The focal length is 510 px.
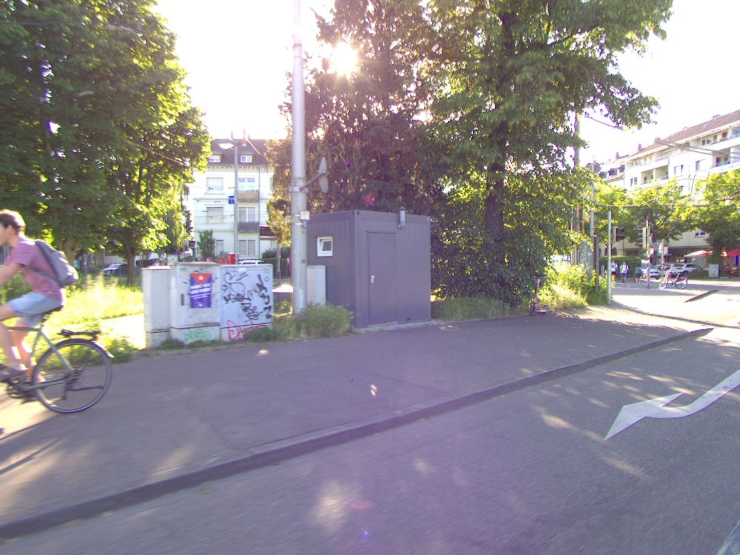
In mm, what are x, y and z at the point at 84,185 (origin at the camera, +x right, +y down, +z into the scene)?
(-9976, -3097, 17351)

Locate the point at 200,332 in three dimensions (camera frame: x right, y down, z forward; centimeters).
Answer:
(-301, 93, 893)

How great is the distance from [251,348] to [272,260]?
87.3 inches

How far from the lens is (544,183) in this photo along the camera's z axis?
15.5 meters

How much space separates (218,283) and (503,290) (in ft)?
32.0

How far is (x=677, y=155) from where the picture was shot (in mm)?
70665

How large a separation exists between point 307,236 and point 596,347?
269 inches

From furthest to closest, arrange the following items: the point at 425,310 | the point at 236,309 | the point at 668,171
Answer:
the point at 668,171
the point at 425,310
the point at 236,309

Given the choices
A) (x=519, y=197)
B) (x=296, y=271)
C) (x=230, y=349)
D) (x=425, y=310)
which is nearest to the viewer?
(x=230, y=349)

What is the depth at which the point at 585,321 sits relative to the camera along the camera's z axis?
12.8 meters

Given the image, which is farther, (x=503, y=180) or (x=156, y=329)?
(x=503, y=180)

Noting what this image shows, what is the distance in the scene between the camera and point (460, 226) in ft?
50.7

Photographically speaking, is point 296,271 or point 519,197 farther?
point 519,197

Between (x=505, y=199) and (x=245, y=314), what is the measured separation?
35.6ft

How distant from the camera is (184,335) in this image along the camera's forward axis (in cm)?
870

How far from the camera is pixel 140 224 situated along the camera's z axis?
961 inches

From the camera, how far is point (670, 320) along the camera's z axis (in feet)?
46.4

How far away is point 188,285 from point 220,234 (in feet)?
181

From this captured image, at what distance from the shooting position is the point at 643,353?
928 cm

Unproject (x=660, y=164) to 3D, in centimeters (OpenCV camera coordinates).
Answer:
(4149, -1556, 7449)

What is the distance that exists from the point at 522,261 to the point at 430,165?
4.27 metres

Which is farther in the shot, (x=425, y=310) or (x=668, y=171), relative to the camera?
(x=668, y=171)

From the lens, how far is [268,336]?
30.8 feet
